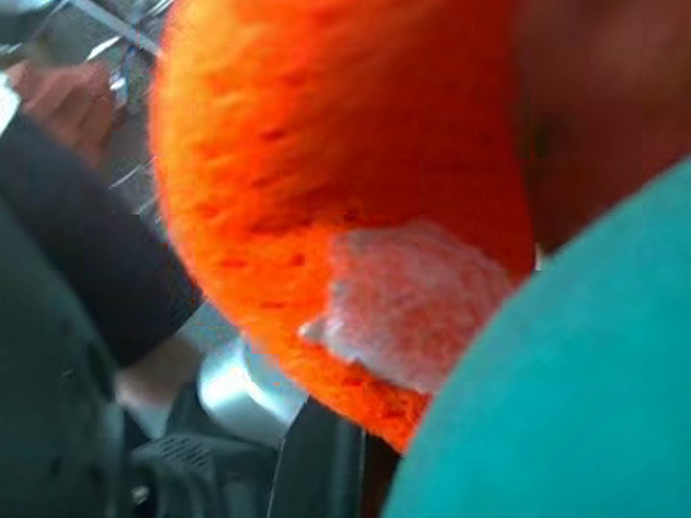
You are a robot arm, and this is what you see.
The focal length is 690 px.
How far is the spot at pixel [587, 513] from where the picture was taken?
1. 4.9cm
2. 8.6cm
1. 4.9cm
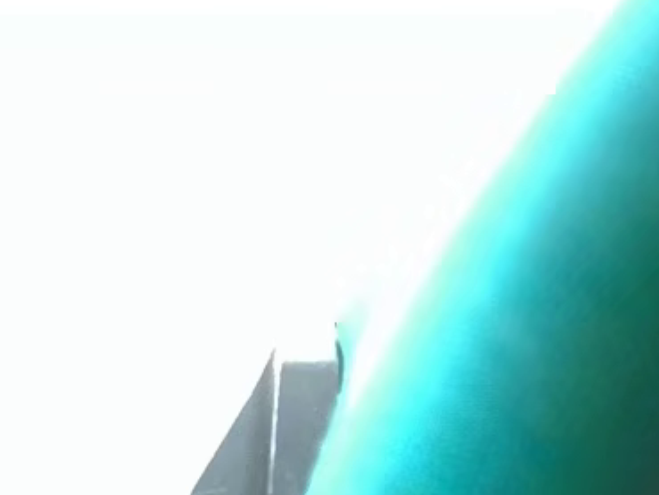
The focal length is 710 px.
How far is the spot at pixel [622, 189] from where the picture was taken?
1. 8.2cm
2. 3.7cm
1. 8.2cm
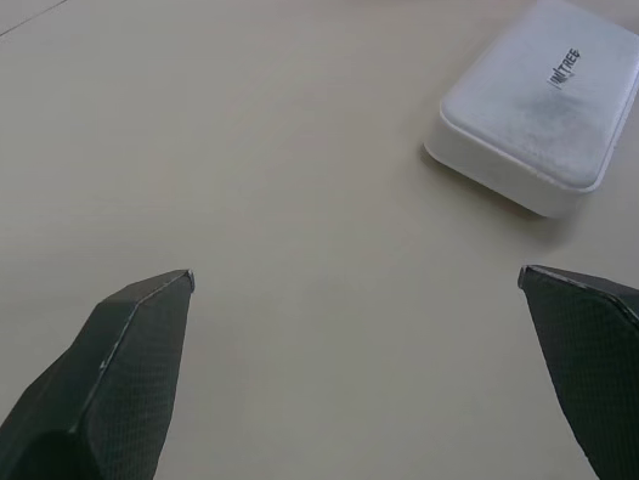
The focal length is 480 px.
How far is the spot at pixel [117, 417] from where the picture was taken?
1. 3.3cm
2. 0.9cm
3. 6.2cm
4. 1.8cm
3. 6.2cm
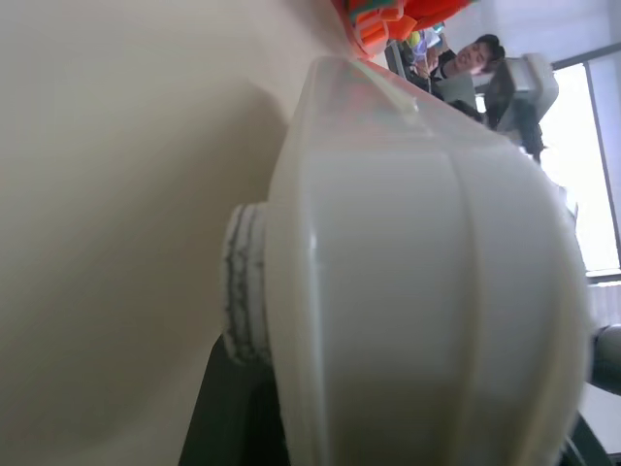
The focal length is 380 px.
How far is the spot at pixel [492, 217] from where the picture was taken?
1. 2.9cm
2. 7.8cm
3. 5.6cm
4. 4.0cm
3. 5.6cm
